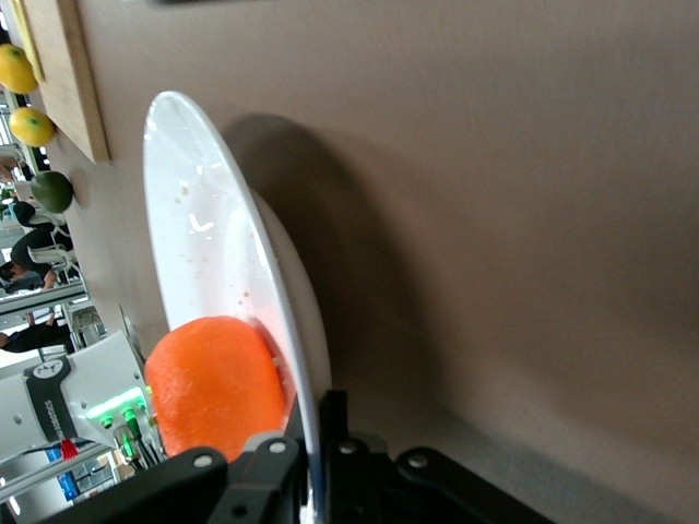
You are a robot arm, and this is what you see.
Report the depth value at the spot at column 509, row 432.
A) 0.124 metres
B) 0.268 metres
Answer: A
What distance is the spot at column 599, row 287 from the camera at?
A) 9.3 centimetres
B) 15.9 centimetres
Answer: A
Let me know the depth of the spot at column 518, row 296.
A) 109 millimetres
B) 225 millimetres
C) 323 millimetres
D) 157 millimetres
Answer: A
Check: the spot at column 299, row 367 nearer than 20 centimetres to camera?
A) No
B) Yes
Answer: B
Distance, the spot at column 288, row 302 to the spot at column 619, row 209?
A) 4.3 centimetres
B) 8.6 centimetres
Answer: B
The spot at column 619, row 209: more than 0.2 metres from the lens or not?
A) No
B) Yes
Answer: A
